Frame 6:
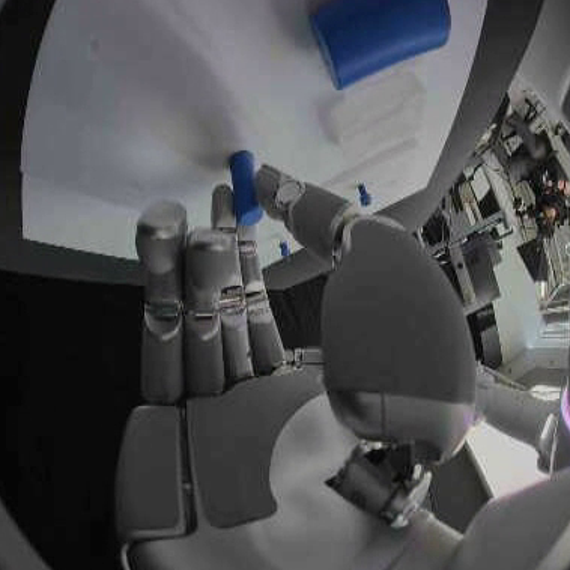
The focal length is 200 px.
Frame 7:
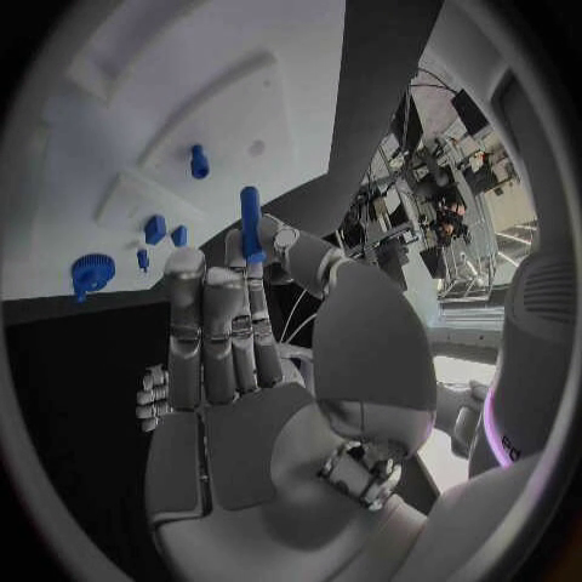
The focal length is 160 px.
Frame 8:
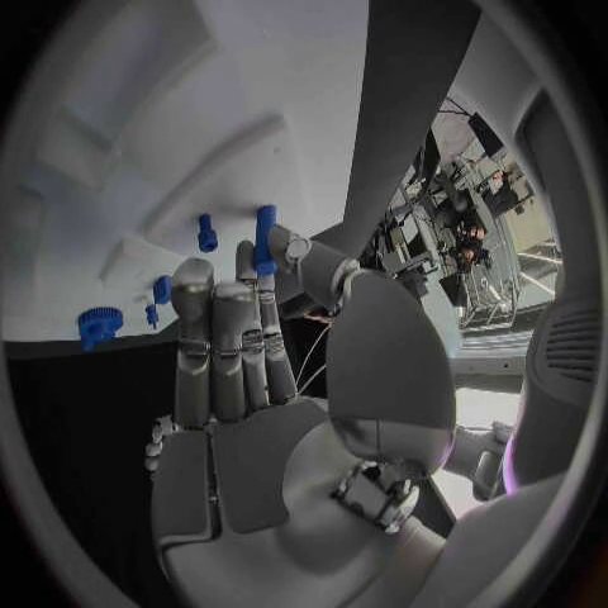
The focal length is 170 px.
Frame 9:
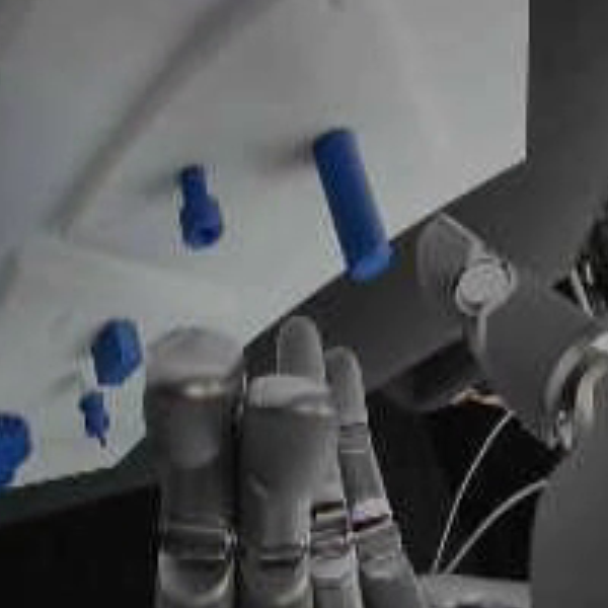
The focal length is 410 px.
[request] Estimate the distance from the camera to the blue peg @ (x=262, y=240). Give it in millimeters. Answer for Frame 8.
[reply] The blue peg @ (x=262, y=240) appears at a camera distance of 116 mm.
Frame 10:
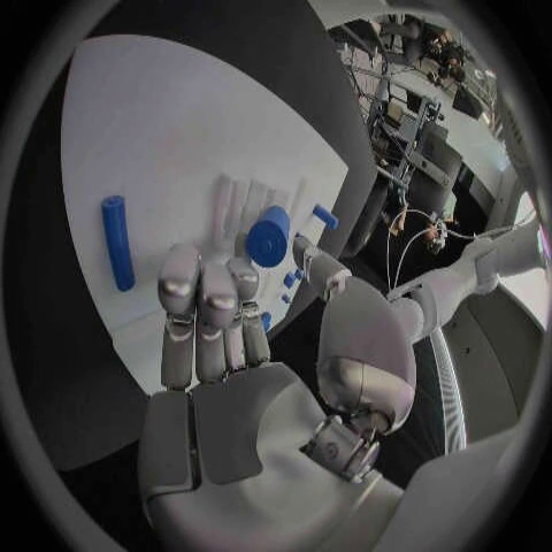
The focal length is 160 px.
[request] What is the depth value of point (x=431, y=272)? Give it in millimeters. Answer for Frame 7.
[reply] Point (x=431, y=272) lies at roughly 2047 mm from the camera.
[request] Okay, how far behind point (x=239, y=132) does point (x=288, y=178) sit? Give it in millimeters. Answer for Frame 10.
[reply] Compared with point (x=239, y=132), point (x=288, y=178) is farther from the lens by 63 mm.
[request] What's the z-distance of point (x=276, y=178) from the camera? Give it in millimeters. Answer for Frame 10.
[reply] The scene depth at point (x=276, y=178) is 147 mm.
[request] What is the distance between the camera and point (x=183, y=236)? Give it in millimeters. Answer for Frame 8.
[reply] The depth of point (x=183, y=236) is 109 mm.
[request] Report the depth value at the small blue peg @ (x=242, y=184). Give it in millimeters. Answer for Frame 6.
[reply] The distance between the lens and the small blue peg @ (x=242, y=184) is 113 mm.
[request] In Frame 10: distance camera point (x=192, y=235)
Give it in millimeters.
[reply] Point (x=192, y=235) is at a depth of 116 mm.
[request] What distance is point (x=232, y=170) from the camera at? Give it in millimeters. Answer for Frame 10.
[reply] Point (x=232, y=170) sits 110 mm from the camera.
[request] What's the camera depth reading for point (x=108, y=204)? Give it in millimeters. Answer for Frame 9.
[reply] Seen from the camera, point (x=108, y=204) lies at a depth of 133 mm.
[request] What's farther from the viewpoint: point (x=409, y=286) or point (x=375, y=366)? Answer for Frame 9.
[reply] Looking at point (x=409, y=286) and point (x=375, y=366), the one further back is point (x=375, y=366).
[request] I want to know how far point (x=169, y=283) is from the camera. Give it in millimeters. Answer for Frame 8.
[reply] Point (x=169, y=283) lies at roughly 134 mm from the camera.
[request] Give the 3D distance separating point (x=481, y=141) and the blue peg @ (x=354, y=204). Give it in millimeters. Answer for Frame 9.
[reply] As the crow flies, point (x=481, y=141) to the blue peg @ (x=354, y=204) is 94 mm.
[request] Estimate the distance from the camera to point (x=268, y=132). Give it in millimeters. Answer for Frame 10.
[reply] The scene depth at point (x=268, y=132) is 110 mm.
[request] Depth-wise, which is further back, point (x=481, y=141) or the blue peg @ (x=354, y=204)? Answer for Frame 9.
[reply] Looking at point (x=481, y=141) and the blue peg @ (x=354, y=204), the one further back is point (x=481, y=141).
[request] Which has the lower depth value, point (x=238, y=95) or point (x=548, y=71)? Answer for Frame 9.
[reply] Between point (x=238, y=95) and point (x=548, y=71), the one more in the foreground is point (x=238, y=95).
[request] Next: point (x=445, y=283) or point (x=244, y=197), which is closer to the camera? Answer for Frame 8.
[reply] Measured from the camera, the closer of point (x=445, y=283) and point (x=244, y=197) is point (x=244, y=197).
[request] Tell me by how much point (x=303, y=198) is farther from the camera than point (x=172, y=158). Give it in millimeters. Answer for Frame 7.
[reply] Along the optical axis, point (x=303, y=198) lies beyond point (x=172, y=158) by 177 mm.
